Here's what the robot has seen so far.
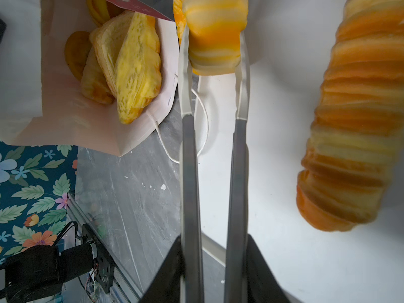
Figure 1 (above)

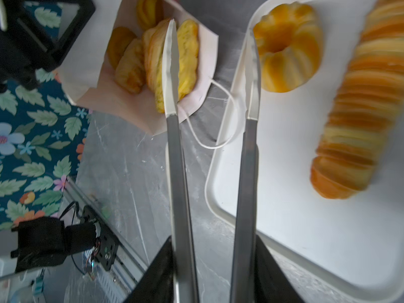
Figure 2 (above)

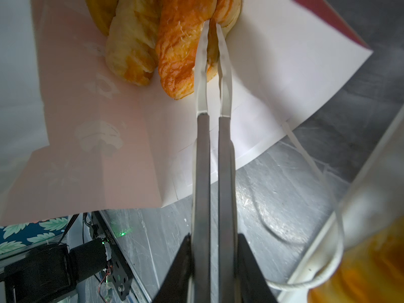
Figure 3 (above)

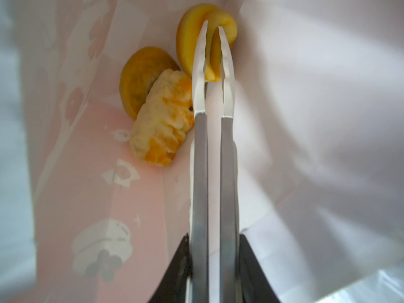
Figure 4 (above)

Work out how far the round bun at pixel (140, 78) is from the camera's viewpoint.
That's 21.3 centimetres.
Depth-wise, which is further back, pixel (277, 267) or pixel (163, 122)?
Pixel (163, 122), by depth.
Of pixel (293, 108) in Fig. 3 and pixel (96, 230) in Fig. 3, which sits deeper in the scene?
The more distant is pixel (96, 230) in Fig. 3.
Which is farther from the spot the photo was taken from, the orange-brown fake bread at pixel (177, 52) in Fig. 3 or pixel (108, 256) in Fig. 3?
Pixel (108, 256) in Fig. 3, it's more distant.
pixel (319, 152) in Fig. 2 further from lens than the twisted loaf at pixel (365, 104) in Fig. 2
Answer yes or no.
yes
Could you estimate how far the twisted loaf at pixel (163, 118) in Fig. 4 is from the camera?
Its depth is about 20.3 centimetres.
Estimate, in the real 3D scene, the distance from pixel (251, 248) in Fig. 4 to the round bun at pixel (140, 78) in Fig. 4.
I'd say 21.0 centimetres.
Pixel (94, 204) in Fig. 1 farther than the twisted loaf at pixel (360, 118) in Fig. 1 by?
Close to 39.7 centimetres.
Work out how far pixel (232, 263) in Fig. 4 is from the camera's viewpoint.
Estimated at 7.3 centimetres.
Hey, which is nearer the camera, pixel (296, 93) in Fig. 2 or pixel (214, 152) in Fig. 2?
I'd say pixel (296, 93) in Fig. 2.
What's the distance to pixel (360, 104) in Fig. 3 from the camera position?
It's about 10.9 centimetres away.
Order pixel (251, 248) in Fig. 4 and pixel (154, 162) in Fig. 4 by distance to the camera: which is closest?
That's pixel (251, 248) in Fig. 4.
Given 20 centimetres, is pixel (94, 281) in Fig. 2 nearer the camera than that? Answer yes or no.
no
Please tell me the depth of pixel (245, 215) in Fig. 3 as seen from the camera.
It's roughly 17.6 centimetres from the lens.
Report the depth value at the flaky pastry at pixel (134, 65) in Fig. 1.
Approximately 24.2 centimetres.
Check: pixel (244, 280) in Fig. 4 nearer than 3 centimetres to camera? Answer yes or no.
no
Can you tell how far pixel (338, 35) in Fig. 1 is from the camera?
Maybe 11.0 centimetres.
